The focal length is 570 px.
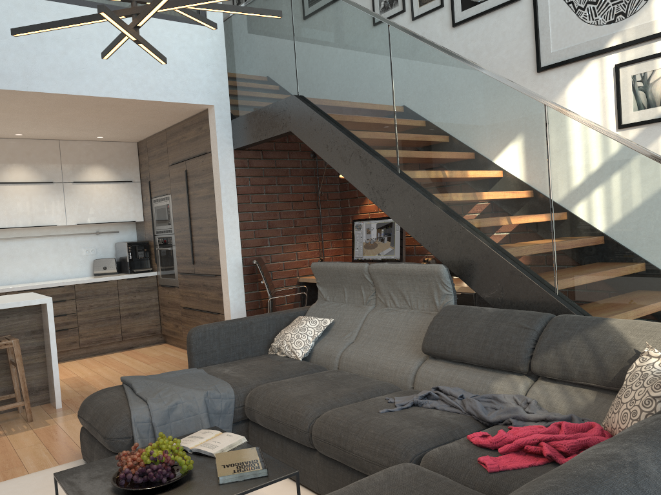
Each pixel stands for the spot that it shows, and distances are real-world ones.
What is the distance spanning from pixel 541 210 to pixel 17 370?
3.63 m

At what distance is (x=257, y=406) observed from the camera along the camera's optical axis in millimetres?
2945

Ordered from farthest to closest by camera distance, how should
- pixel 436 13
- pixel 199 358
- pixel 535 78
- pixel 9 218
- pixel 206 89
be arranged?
1. pixel 9 218
2. pixel 206 89
3. pixel 436 13
4. pixel 535 78
5. pixel 199 358

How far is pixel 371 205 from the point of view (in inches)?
221

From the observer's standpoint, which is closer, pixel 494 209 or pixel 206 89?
pixel 494 209

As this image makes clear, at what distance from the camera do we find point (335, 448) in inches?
95.0

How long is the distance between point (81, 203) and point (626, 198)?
568cm

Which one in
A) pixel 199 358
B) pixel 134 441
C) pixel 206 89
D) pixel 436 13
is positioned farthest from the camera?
pixel 206 89

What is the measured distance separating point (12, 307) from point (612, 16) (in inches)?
185

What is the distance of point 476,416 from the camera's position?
2365 mm

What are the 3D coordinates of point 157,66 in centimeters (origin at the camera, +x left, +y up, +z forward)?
(146, 153, 485)

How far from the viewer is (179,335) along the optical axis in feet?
20.6

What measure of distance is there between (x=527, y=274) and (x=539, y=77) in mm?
1840

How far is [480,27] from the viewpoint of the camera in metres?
4.43

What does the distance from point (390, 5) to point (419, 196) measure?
255 cm

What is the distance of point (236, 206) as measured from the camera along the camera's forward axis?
528 centimetres

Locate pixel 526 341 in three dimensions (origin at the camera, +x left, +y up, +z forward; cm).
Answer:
(-87, -42, 256)

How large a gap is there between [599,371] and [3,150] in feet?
19.7

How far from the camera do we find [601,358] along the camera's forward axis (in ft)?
7.44

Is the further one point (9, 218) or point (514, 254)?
point (9, 218)

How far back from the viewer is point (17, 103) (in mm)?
4592

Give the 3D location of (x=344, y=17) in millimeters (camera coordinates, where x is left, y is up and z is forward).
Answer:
(-95, 1587, 3937)

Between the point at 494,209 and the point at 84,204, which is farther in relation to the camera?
the point at 84,204
